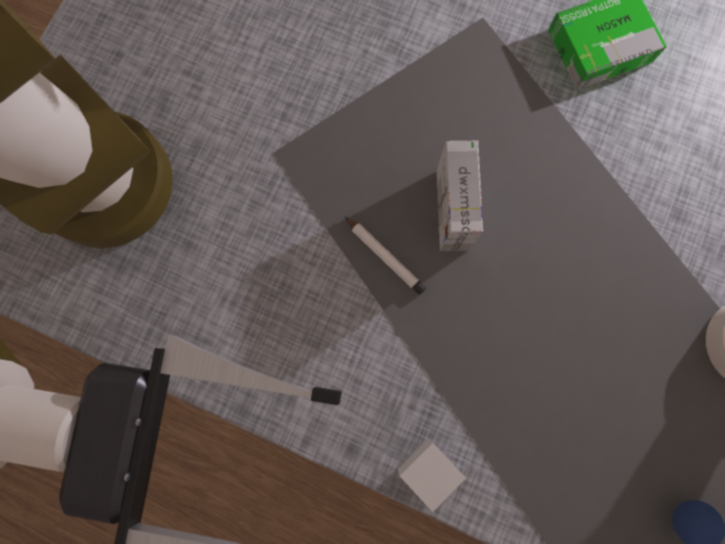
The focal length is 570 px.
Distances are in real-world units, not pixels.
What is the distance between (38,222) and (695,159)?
61.6 centimetres

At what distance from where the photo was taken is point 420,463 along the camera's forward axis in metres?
0.493

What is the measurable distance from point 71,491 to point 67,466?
0.051 ft

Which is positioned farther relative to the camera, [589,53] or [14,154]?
[589,53]

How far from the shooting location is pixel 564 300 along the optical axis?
55.6 centimetres

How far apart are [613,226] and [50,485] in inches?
51.05

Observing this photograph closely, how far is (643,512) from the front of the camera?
0.520 meters

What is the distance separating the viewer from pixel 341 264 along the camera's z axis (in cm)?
56.7

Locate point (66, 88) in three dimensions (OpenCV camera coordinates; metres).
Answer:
(-0.229, -0.142, 0.444)

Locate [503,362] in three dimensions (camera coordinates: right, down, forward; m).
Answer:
(0.134, 0.086, 0.546)

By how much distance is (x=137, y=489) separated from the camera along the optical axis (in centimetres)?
36.7

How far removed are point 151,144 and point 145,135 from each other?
0.012m

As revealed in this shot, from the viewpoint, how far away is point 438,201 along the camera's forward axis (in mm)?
574

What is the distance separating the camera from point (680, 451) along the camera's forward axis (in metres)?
0.529

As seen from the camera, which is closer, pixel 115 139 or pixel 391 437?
pixel 115 139

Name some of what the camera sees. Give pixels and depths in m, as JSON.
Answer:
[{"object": "ball", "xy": [698, 523], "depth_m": 0.483}, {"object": "pencil", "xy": [386, 257], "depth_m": 0.557}, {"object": "box", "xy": [459, 196], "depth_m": 0.499}, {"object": "cube", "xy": [430, 474], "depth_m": 0.491}]

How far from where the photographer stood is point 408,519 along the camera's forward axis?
4.138ft

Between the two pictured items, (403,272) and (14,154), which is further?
(403,272)
